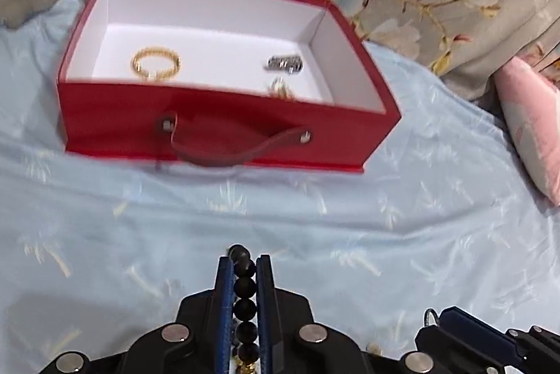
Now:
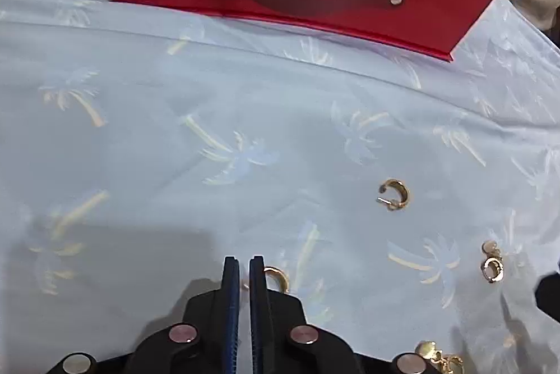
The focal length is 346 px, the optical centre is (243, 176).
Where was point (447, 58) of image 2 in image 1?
[360, 170]
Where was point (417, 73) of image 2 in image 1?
[324, 198]
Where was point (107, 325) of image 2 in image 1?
out of view
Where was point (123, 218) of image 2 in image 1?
[93, 348]
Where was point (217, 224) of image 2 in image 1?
hidden
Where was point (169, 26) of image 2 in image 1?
[114, 182]
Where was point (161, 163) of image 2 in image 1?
[115, 307]
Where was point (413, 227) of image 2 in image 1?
hidden
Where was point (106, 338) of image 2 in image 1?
out of view
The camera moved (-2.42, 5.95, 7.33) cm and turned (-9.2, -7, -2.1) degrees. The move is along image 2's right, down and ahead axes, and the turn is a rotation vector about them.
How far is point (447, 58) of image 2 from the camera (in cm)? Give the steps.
In image 1: (360, 170)
Lens distortion: too large to triangulate
Estimated depth ≈ 29.5 cm
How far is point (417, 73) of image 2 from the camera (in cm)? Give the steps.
In image 1: (324, 198)
Lens distortion: too large to triangulate
Estimated depth ≈ 26.2 cm
